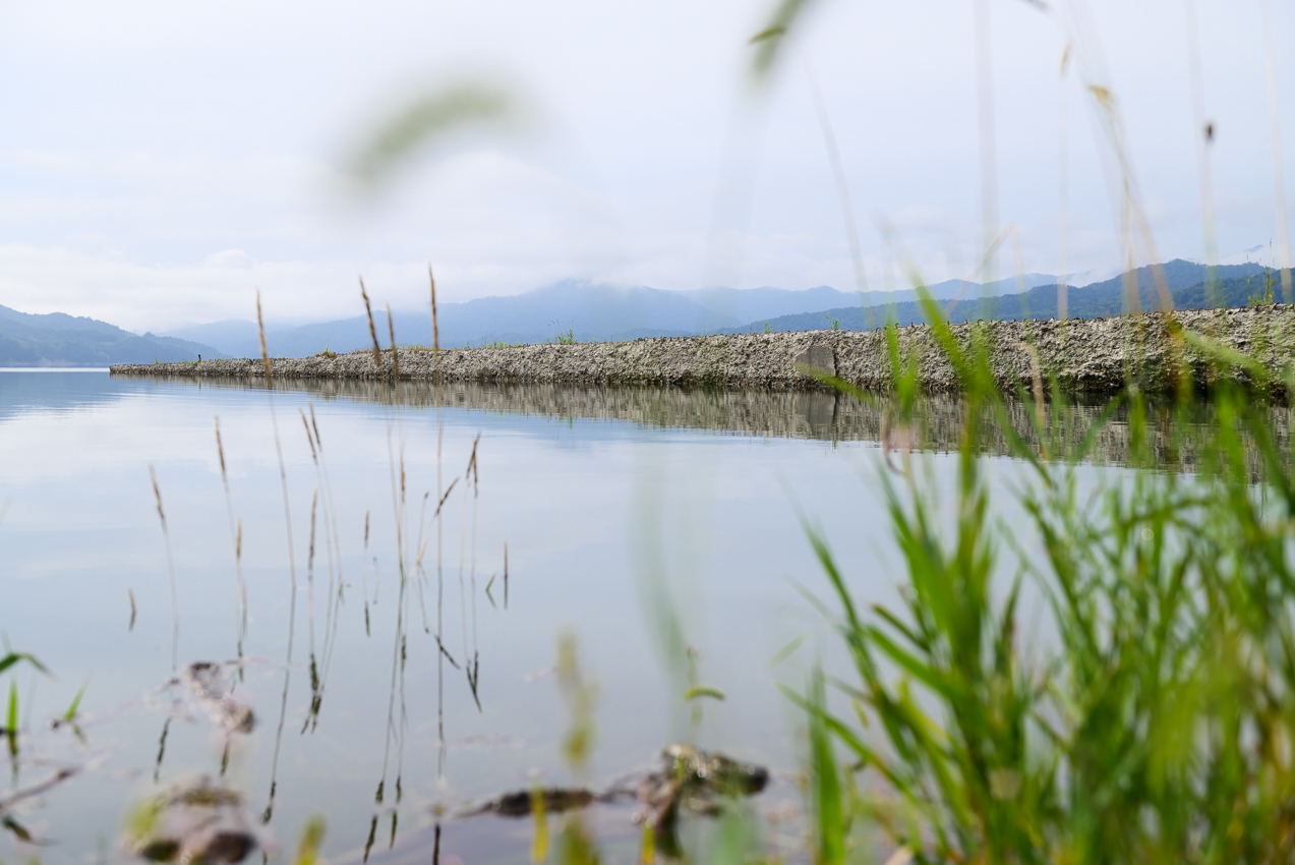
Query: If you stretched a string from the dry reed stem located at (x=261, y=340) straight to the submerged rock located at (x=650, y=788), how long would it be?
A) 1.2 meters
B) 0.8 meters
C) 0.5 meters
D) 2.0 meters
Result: A
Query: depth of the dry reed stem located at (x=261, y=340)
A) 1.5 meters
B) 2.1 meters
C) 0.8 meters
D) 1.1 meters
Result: B
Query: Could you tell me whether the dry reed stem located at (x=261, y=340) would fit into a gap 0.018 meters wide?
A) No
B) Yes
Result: B
